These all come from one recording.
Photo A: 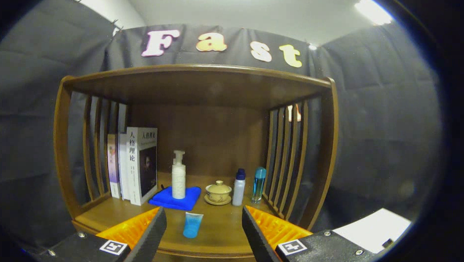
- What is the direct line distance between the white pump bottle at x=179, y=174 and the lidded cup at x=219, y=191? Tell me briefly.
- Around 13.5 centimeters.
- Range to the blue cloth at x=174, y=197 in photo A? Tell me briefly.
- I'd say 43.2 centimeters.
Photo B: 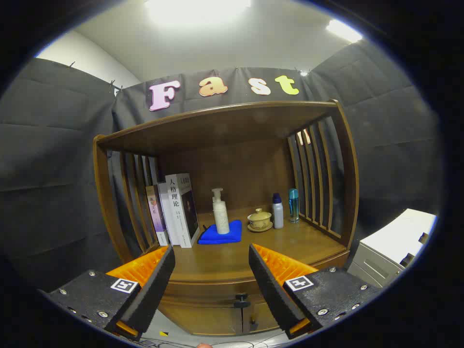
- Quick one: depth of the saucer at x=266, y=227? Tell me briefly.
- Looks like 48.7 centimeters.
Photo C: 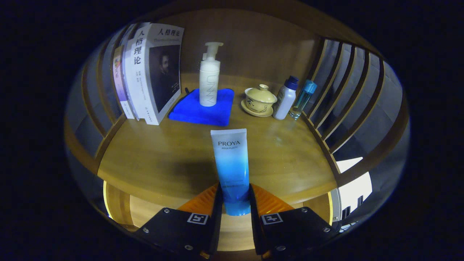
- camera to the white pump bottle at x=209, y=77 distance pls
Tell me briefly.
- 21.3 centimeters or so.
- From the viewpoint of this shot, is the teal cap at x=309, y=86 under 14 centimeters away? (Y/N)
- N.
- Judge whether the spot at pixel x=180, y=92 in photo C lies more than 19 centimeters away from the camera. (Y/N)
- Y.
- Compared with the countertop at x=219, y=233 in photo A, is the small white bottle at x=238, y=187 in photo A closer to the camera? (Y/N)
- N.
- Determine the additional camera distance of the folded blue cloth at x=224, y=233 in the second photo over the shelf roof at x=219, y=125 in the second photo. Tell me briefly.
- Approximately 13.1 centimeters.
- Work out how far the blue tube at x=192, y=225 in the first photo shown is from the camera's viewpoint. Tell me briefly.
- Depth: 30.7 centimeters.
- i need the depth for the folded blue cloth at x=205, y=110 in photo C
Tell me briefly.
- Close to 25.0 centimeters.
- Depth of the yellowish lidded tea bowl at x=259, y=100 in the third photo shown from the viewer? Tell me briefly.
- Its depth is about 24.7 centimeters.
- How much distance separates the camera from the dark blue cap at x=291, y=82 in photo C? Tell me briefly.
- About 21.9 centimeters from the camera.
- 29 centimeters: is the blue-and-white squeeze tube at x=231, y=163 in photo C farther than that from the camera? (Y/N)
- N.
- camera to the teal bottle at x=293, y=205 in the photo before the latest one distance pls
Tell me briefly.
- Somewhere near 52.1 centimeters.
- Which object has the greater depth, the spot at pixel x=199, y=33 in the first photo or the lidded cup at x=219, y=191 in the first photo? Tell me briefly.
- The spot at pixel x=199, y=33 in the first photo sits farther back.
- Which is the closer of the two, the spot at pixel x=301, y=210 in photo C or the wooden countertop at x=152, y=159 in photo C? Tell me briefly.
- The spot at pixel x=301, y=210 in photo C sits closer.
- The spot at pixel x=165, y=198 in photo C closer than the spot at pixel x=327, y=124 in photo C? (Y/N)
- Y.
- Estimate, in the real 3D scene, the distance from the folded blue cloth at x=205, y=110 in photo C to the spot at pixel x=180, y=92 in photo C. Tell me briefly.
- Straight line: 15.2 centimeters.
